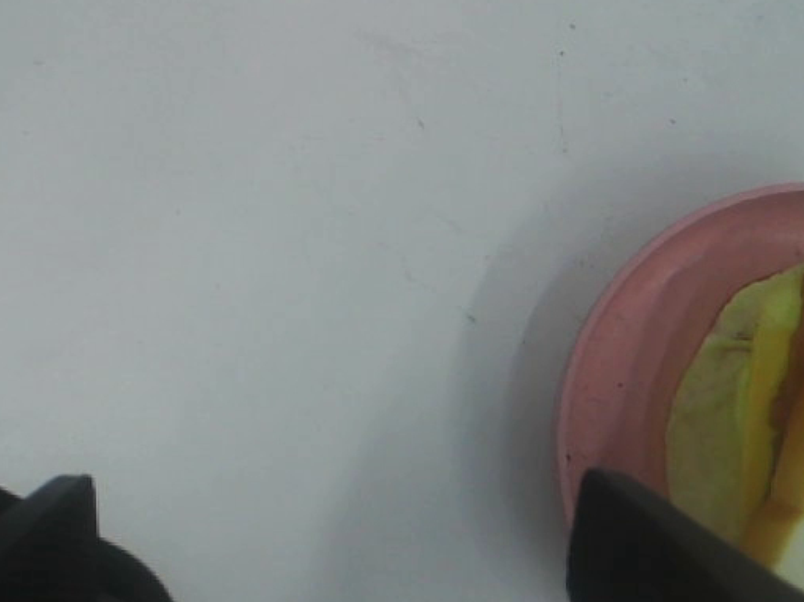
With respect to the fingers, the round pink plate at (620, 374) is located on the right.
The horizontal offset in the image from the tool tip to the sandwich at (762, 427) is 156mm to the right.
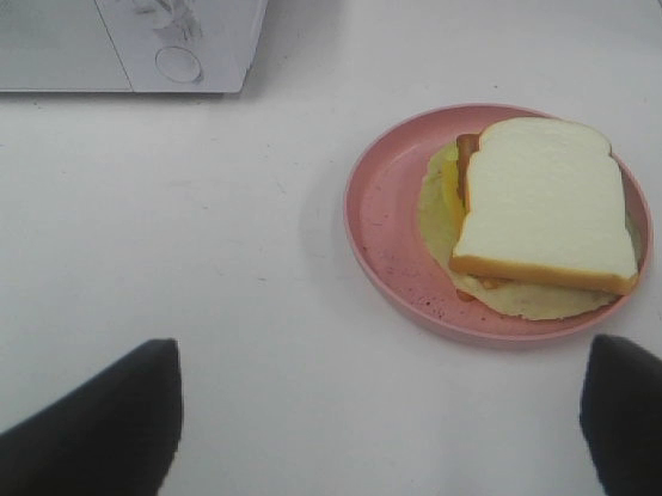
With respect to the fingers, the round pink plate at (388, 218) is located on the right.
The horizontal offset in the image from the tool tip to the sandwich at (544, 213) is 109mm to the right.
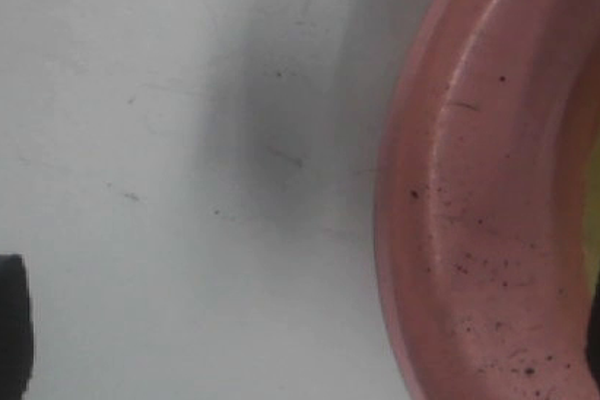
With respect to the fingers, the pink plate at (488, 232) is located on the right.
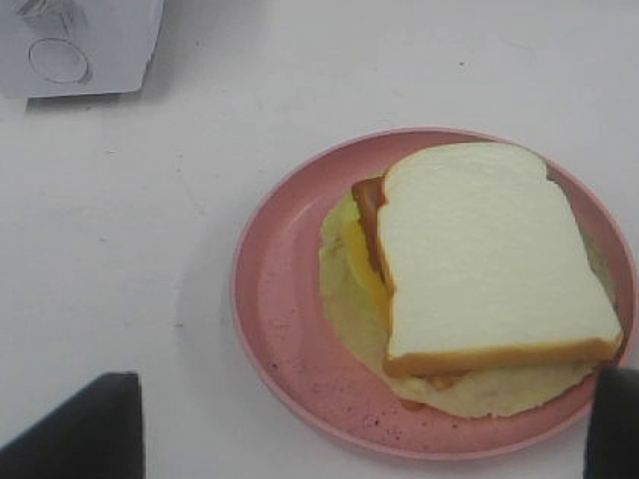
With respect to the fingers, the sandwich at (486, 272) is located on the right.
